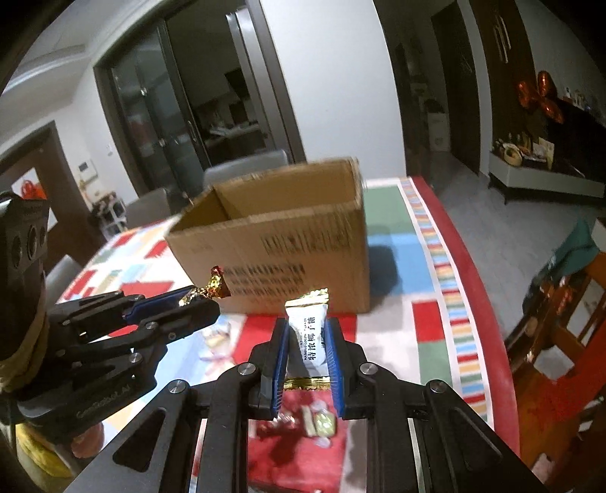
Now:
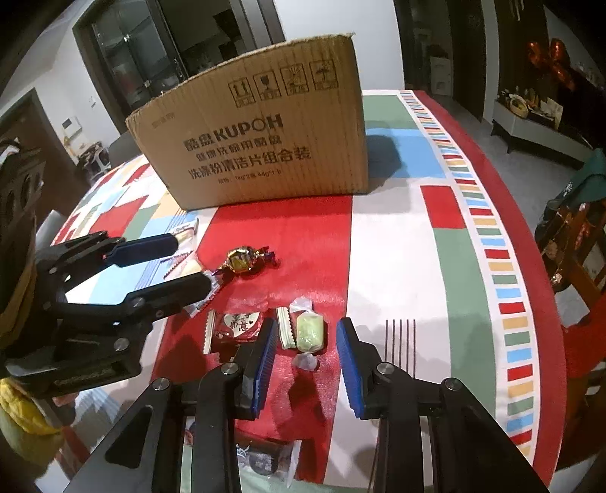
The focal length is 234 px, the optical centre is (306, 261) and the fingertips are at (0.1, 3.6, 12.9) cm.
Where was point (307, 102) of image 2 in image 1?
[325, 259]
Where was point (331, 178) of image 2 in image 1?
[340, 305]
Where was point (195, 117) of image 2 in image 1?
[232, 254]
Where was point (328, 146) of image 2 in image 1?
[339, 287]
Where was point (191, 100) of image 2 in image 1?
[229, 242]
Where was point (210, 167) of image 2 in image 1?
[243, 290]
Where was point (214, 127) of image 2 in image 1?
[248, 264]
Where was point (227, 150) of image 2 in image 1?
[258, 282]
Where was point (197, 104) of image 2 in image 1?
[234, 245]
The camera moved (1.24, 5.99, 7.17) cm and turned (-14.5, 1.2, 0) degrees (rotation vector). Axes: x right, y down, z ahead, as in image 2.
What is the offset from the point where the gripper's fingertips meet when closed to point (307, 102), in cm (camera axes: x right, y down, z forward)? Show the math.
Same point in image 1: (325, 259)
Lens distortion: too large to triangulate
Depth by eye ≈ 14.6 cm
Right of the camera ≈ 0.1 cm
Down from the camera ≈ -11.9 cm
Offset = (right, down, depth) - fingertips = (0.1, -11.9, 14.6) - (0.1, 3.6, 12.9) = (0.0, -15.5, 1.7) cm
Between the fingers? no
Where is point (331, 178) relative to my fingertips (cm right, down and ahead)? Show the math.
Same point in image 1: (340, 305)
Lens distortion: too large to triangulate
Depth by eye ≈ 20.8 cm
Right of the camera ≈ 2.3 cm
Down from the camera ≈ -7.7 cm
Offset = (right, down, depth) - fingertips = (2.3, -7.7, 20.8) - (0.1, 3.6, 12.9) = (2.2, -11.3, 7.9) cm
Between the fingers? no
